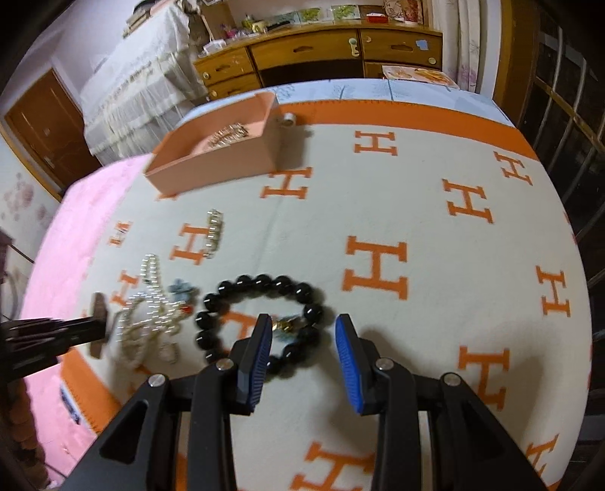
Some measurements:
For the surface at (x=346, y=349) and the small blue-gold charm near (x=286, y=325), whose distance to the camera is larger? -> the small blue-gold charm near (x=286, y=325)
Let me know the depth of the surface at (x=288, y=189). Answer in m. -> ~0.213 meters
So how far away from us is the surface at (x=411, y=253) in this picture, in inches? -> ~6.2 inches
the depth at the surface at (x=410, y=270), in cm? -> ~15.2 centimeters
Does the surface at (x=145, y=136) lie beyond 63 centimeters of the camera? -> yep
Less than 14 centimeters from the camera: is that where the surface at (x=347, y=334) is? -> yep
